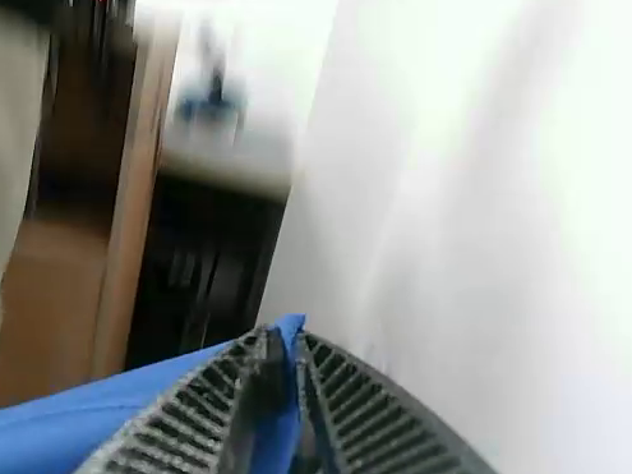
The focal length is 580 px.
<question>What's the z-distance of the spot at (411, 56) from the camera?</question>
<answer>Roughly 85.9 cm</answer>
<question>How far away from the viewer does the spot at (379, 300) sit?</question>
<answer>Roughly 92.5 cm</answer>
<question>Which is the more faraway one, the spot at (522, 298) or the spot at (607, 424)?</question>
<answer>The spot at (522, 298)</answer>
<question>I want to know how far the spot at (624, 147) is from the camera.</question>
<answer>Roughly 49.7 cm</answer>
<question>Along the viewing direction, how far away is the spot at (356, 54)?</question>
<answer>Roughly 105.2 cm</answer>
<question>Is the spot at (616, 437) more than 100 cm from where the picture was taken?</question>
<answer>Nope</answer>
